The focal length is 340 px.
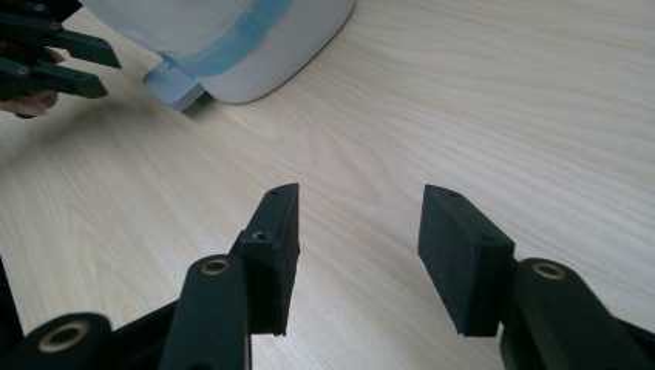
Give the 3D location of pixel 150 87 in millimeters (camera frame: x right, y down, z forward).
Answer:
(-159, -88, 301)

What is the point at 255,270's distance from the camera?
74 mm

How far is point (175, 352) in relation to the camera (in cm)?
4.8

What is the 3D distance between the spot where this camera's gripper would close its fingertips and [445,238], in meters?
0.035

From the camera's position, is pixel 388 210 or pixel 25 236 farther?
pixel 25 236

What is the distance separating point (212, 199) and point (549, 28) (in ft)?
0.901

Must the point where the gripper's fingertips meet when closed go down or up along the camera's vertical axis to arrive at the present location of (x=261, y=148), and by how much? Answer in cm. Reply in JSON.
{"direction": "up", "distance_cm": 3.5}

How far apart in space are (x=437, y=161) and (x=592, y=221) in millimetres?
85

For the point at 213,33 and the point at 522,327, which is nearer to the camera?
the point at 522,327

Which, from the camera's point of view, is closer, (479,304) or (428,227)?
(479,304)

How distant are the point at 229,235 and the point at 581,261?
0.674 ft

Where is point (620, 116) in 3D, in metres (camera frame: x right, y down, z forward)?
(0.170, -0.040, 0.193)

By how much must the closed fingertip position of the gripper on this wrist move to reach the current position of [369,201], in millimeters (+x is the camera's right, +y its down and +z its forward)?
(18, 4, 101)

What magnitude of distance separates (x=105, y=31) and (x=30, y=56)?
20.9cm

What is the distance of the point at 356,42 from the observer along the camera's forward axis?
11.42 inches

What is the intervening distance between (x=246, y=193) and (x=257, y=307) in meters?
0.177

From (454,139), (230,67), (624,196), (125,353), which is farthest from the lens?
(230,67)

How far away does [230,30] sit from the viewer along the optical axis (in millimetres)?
224

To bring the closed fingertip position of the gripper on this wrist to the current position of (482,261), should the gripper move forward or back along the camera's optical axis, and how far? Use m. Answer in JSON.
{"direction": "back", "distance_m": 0.042}

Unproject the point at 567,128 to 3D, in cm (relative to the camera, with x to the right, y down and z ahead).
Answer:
(14.3, -3.3, 19.9)

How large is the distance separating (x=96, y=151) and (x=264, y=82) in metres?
0.188

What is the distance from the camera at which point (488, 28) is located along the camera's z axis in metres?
0.254

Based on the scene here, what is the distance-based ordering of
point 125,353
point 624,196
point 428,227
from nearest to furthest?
1. point 125,353
2. point 428,227
3. point 624,196

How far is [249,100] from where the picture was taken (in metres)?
0.289

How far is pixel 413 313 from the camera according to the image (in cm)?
17.5

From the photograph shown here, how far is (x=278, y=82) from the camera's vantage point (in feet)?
0.931

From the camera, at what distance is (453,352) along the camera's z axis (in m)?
0.162
